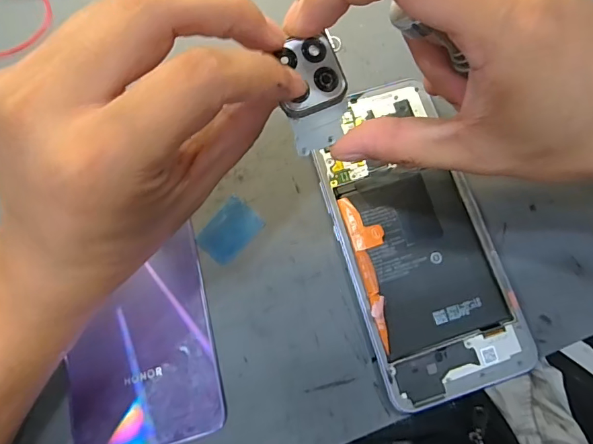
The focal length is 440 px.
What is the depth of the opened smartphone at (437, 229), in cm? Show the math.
Edge pixels: (368, 91), (469, 393)
Physical size parallel to the image plane ~ 16.6 cm
Apparent size = sqrt((469 - 368)**2 + (393 - 91)**2) = 318 px
Distance from the camera = focal length * physical size / apparent size = 440 * 16.6 / 318 = 23.0 cm
